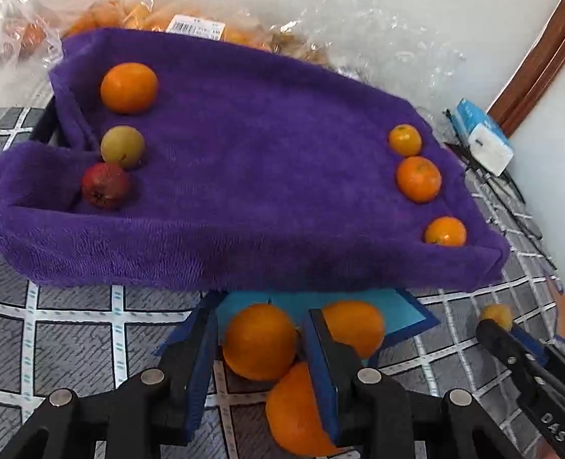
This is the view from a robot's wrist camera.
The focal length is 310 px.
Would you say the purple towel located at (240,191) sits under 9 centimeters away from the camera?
No.

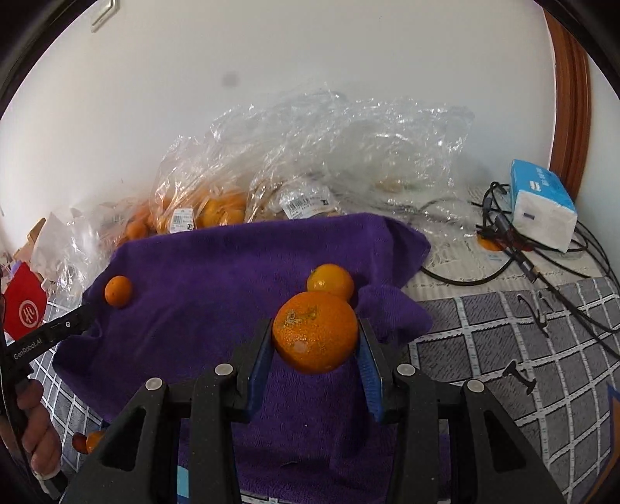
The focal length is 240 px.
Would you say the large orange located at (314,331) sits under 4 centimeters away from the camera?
No.

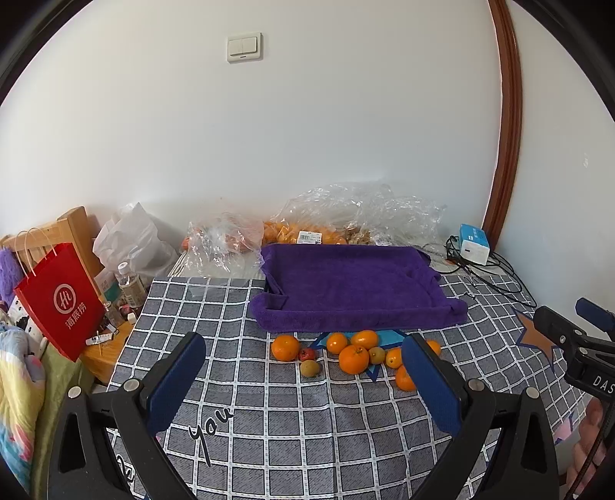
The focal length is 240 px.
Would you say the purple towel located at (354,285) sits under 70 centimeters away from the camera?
Yes.

